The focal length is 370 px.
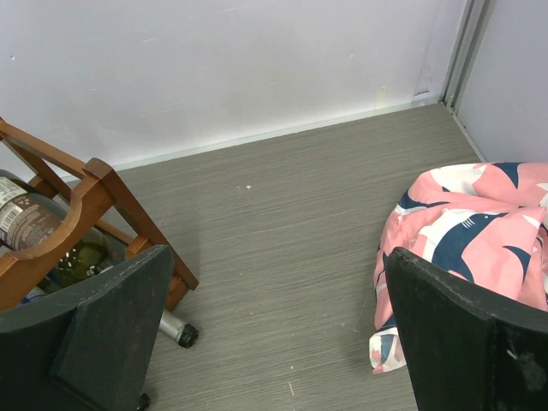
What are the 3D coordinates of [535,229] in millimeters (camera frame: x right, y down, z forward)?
(285, 26, 392)

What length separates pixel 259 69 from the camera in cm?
62.3

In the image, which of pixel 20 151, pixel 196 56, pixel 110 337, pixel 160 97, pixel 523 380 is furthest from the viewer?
pixel 160 97

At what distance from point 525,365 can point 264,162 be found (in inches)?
24.58

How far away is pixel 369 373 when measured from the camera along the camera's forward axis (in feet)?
1.477

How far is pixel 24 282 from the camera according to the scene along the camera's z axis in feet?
1.025

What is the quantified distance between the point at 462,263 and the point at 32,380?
0.423 meters

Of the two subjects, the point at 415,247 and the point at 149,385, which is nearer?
the point at 415,247

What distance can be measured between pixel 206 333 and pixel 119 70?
0.424 m

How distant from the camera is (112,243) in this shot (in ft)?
1.583

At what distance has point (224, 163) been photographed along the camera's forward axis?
686 millimetres

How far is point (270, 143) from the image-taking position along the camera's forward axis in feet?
2.294

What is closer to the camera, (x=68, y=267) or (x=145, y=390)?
(x=68, y=267)

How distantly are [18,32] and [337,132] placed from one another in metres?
0.515

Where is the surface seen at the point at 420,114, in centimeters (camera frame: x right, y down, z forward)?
(27.7, -17.2, 69.0)

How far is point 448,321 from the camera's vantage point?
0.092m

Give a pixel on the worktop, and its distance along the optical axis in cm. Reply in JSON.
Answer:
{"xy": [284, 198], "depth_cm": 62.1}

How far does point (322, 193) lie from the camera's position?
2.024ft
